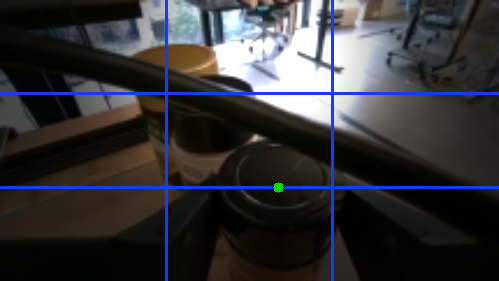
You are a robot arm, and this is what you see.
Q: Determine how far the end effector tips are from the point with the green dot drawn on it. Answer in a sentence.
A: The fingertips are 2.4 cm from the point with the green dot drawn on it.
